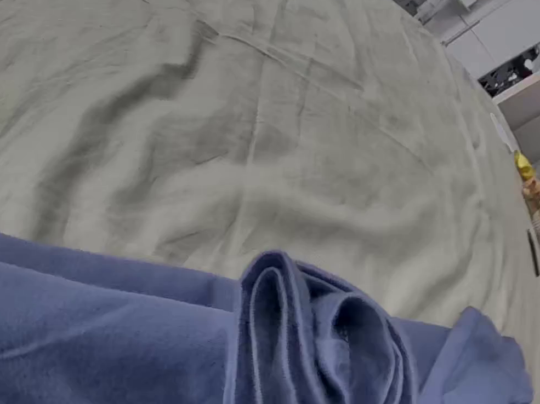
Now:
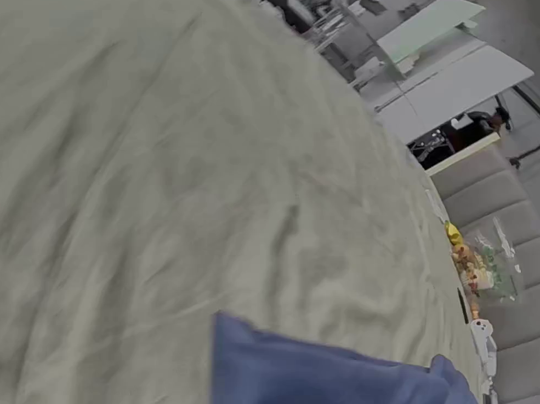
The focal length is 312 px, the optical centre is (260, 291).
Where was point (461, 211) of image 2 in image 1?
[535, 142]
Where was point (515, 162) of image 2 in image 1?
out of view
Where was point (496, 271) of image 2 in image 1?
out of view
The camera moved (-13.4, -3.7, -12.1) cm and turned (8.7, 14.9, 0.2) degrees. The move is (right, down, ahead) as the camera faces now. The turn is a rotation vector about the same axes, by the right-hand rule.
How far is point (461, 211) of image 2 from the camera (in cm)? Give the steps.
In image 1: (535, 142)
Lens distortion: too large to triangulate
Estimated depth ≈ 100.5 cm
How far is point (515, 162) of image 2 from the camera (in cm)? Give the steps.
In image 1: out of view, so can't triangulate
Estimated depth ≈ 117.4 cm
